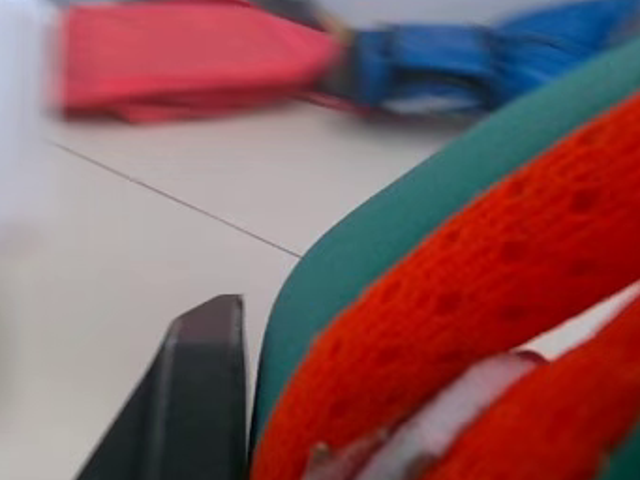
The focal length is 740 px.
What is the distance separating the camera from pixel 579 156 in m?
0.061

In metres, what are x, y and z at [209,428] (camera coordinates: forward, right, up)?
(0.064, -0.010, -0.017)

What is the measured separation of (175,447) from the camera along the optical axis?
0.206 feet

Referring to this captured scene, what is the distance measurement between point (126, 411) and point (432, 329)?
3.1 centimetres

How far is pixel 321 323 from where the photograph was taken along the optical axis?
67 millimetres

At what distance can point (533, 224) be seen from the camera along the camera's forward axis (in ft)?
0.197

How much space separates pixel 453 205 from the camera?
6.6 cm

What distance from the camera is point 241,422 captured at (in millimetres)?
66

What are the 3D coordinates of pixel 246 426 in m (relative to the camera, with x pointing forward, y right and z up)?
(0.068, -0.007, -0.017)

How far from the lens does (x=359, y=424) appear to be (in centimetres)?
6.0

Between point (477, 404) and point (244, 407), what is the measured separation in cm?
2.1

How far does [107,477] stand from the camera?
0.203 ft

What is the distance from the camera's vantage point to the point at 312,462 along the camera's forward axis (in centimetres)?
6.0

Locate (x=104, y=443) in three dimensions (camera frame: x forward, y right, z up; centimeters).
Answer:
(6.6, -2.0, -1.9)
